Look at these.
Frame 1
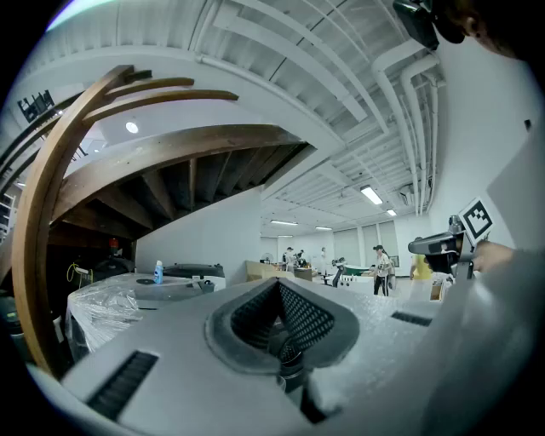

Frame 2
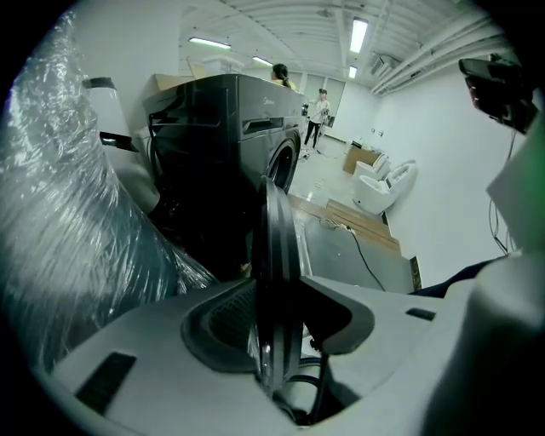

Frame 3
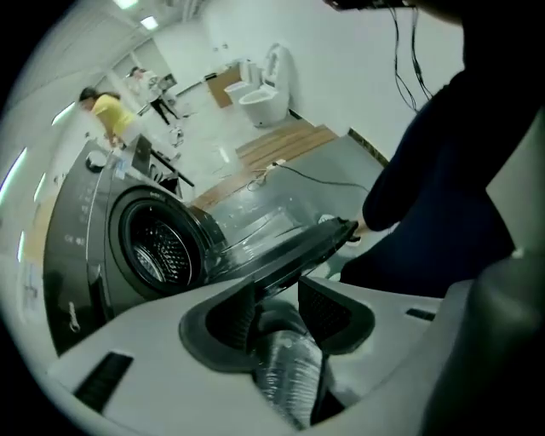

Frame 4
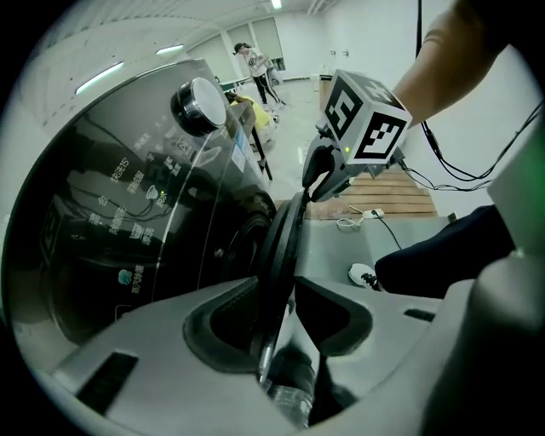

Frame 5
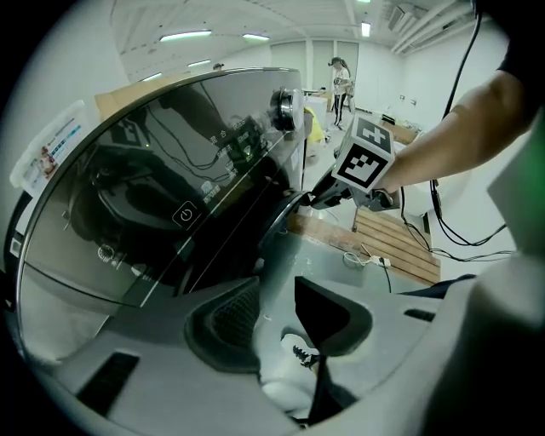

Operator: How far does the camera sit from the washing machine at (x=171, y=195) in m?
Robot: Roughly 0.07 m.
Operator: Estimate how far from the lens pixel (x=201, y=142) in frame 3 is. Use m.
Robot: Roughly 1.66 m.
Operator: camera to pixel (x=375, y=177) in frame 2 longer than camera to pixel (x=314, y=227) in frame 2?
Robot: Yes.
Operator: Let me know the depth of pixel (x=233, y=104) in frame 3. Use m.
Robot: Roughly 1.92 m.
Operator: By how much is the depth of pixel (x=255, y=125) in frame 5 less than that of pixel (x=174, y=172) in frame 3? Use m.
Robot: 0.95 m.
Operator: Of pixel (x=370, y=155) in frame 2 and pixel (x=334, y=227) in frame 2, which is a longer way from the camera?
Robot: Pixel (x=370, y=155) in frame 2.
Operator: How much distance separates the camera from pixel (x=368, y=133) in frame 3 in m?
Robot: Roughly 0.82 m.
